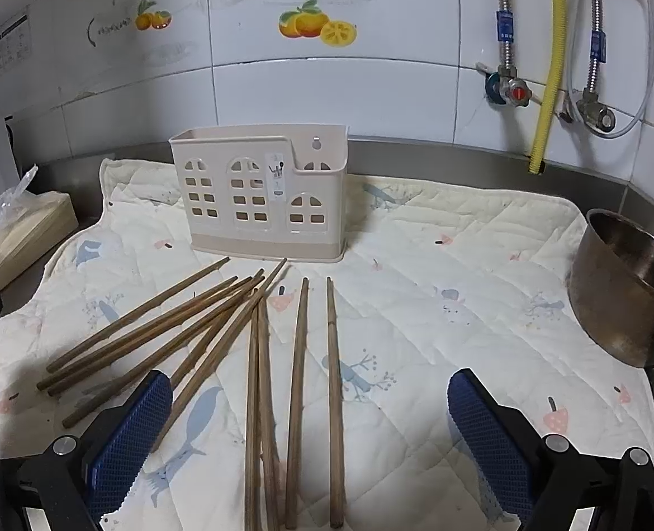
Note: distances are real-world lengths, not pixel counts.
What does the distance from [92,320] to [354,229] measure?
0.33m

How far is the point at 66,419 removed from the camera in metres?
0.20

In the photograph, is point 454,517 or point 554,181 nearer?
point 454,517

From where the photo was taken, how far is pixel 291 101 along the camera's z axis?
42.6cm

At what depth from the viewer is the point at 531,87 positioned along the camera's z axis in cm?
35.7

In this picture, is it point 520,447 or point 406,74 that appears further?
point 406,74

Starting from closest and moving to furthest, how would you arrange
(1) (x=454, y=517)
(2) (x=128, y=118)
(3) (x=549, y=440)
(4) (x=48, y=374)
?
(3) (x=549, y=440) → (1) (x=454, y=517) → (4) (x=48, y=374) → (2) (x=128, y=118)

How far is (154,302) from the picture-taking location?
0.32 m

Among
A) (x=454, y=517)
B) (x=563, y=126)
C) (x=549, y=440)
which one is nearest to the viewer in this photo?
(x=549, y=440)

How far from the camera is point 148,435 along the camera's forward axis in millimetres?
84

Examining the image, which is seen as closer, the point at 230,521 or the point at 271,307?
the point at 230,521

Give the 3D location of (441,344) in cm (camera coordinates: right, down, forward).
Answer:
(10.0, 6.7, 28.1)

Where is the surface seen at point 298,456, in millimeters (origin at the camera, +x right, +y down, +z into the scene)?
(-17, 122, 197)

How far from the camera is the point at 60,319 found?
29.5 centimetres

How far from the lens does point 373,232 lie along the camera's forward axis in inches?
17.23

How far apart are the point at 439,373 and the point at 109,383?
274 millimetres

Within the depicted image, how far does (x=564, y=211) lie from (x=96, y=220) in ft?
2.53

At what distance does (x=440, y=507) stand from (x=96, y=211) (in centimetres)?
66.2

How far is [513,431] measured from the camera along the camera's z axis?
72mm

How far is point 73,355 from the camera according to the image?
25.4 cm

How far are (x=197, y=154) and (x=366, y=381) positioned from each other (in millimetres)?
280

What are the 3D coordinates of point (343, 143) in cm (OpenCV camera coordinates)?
(1.8, -13.0, 35.2)

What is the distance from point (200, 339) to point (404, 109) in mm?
367
